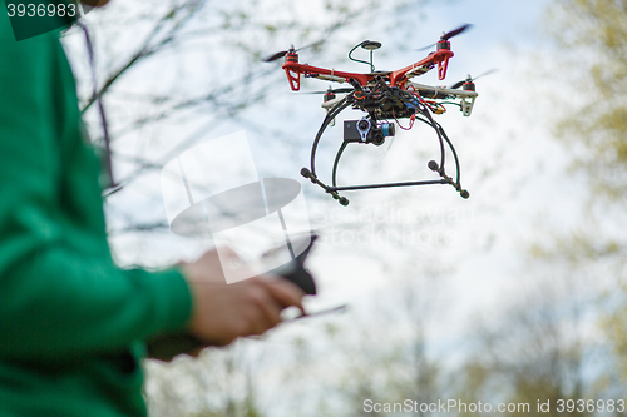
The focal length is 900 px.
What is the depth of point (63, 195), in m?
1.132
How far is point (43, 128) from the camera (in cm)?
109.6
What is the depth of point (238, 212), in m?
1.180
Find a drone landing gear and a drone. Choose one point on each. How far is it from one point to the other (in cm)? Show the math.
Drone landing gear: pixel (379, 135), depth ≈ 162.9 cm
Drone: pixel (384, 107), depth ≈ 163.4 cm
Offset across the image ≈ 5.4 cm
Depth offset = 163.4 - 162.9 = 0.5 cm
Total distance = sqrt(offset across the image^2 + depth offset^2) = sqrt(5.4^2 + 0.5^2) = 5.4 cm
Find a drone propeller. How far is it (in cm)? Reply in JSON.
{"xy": [291, 49], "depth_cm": 167.3}
